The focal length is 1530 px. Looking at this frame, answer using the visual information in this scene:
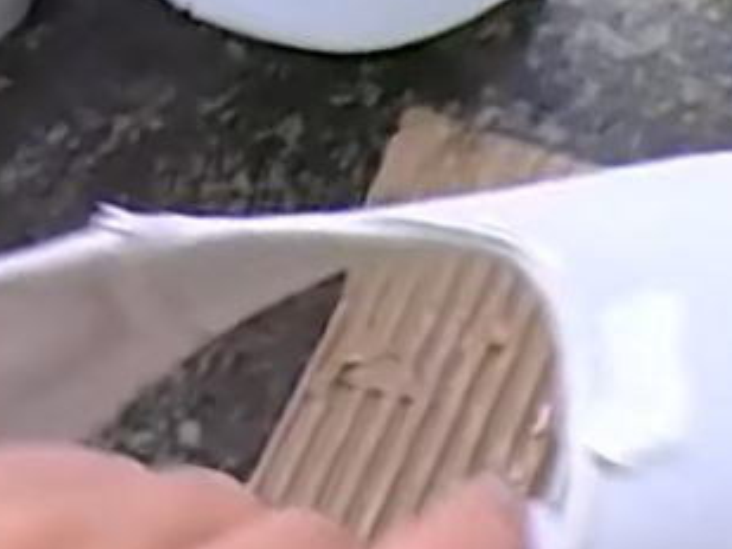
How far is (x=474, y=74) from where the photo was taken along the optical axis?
1.377ft

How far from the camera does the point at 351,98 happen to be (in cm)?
42.8

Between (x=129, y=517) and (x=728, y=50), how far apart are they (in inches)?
10.50

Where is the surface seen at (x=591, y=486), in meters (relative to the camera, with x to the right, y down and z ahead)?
(0.031, 0.029, 0.208)

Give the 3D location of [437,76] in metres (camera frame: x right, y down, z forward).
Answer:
(0.020, -0.055, 0.421)

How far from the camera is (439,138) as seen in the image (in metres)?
0.41

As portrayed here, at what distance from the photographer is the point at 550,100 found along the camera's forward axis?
1.351 ft

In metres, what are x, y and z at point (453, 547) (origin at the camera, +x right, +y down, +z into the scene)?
(0.012, 0.035, 0.200)

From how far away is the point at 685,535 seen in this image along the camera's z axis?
0.675 feet

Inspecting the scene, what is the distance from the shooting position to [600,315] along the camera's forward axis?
0.22m

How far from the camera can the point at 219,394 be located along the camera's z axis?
390mm

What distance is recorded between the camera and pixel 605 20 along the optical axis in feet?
1.38

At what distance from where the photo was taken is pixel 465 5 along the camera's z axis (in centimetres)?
41.7
